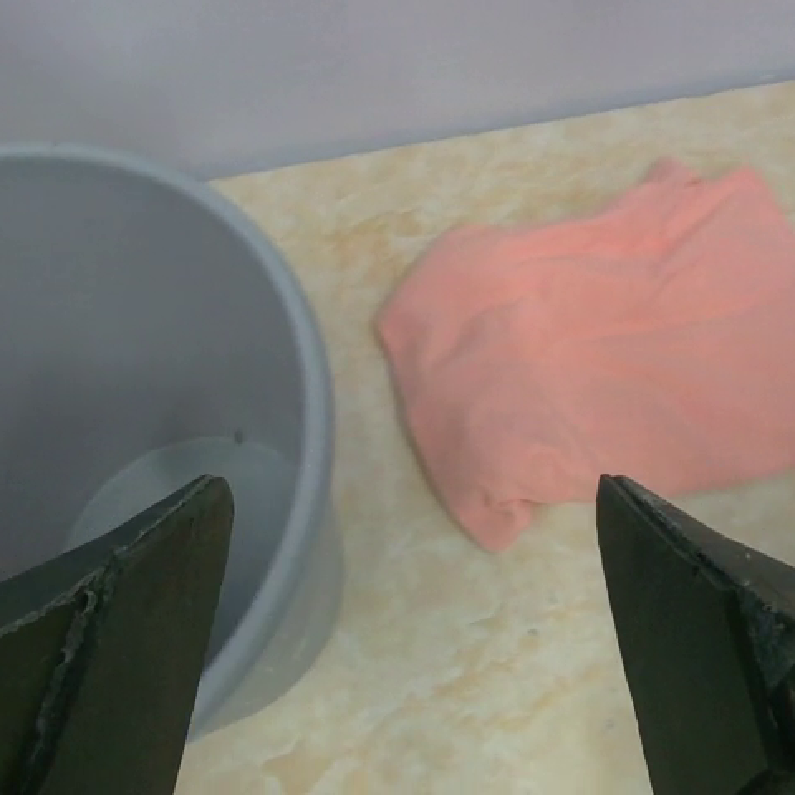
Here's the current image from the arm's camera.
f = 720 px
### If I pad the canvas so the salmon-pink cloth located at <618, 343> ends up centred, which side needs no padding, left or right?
Left

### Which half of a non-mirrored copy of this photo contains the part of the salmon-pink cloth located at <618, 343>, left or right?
Right

